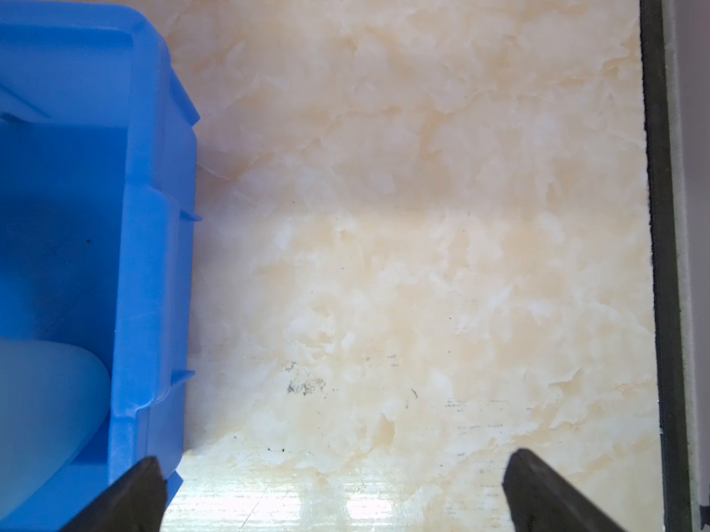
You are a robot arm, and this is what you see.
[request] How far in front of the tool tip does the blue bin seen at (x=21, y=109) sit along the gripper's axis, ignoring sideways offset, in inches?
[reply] Approximately 7.4 in.
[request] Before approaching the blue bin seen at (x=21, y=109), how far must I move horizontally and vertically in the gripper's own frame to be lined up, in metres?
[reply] You'd move 0.200 m to the left and 0.072 m up.
